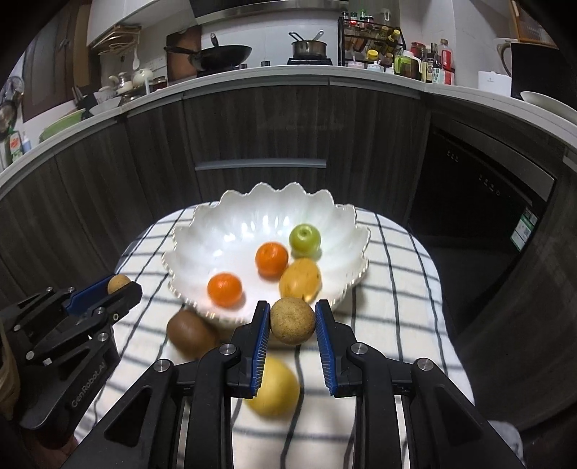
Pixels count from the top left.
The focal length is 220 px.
Between the surface at column 135, row 333 and the surface at column 132, row 198, the distance is 100 cm.
The surface at column 347, row 220 has a depth from the camera of 33 cm.
Looking through the camera, the surface at column 152, row 321 is about 26 cm away.
The segment joining the surface at column 227, row 110 and the surface at column 249, row 245 has a length of 67 cm.
From the camera's viewpoint, the closer of the surface at column 132, row 198 and the surface at column 227, row 110 is the surface at column 227, row 110.
